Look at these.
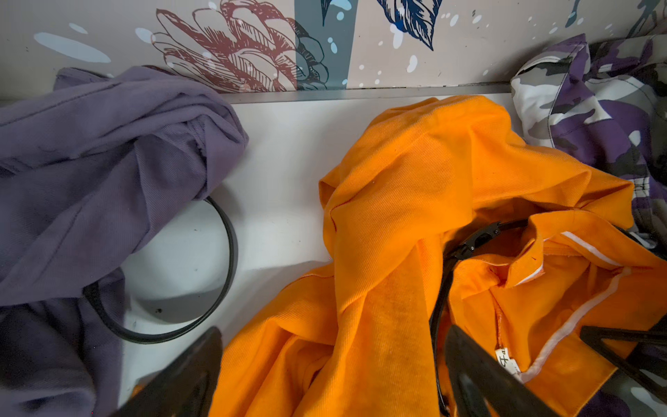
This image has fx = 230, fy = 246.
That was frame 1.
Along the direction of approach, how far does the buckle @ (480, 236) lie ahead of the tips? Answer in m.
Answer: 0.15
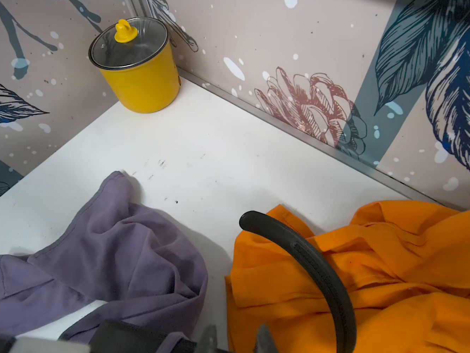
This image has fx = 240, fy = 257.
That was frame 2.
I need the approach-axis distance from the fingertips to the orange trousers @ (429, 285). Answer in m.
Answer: 0.16
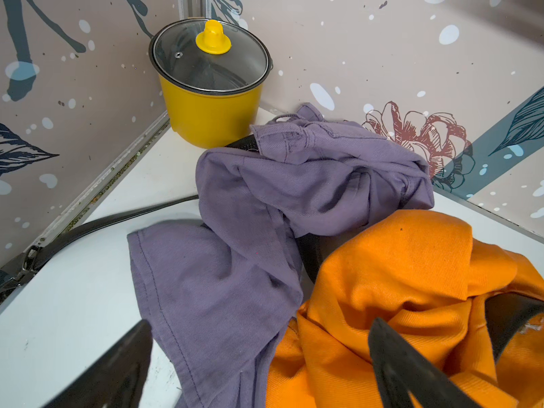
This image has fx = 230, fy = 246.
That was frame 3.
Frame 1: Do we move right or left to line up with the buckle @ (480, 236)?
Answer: right
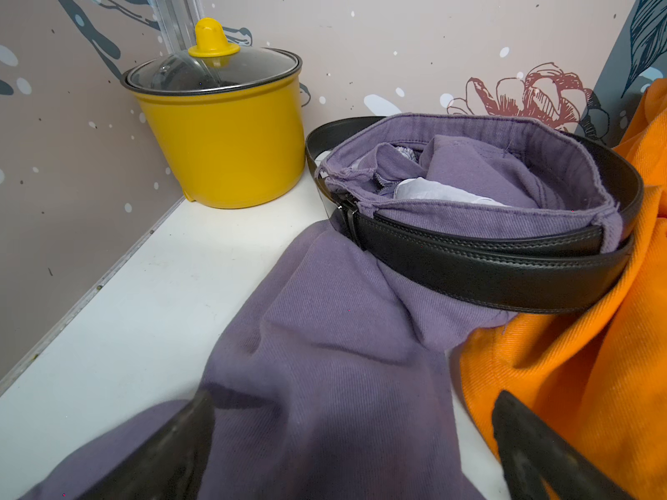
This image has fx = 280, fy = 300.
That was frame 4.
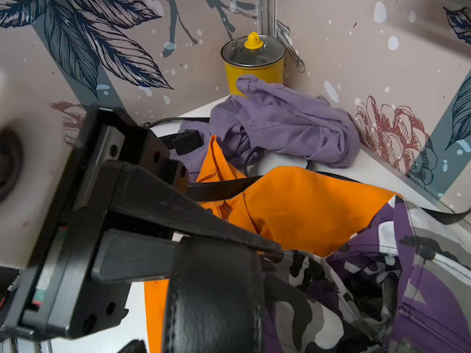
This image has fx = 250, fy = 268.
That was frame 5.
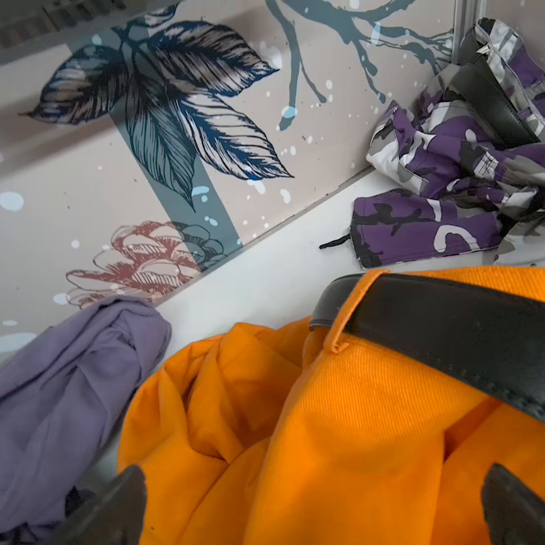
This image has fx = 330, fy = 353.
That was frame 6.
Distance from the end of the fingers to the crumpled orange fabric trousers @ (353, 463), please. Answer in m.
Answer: 0.06
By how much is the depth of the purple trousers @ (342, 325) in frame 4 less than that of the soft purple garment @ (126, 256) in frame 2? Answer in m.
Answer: 0.20
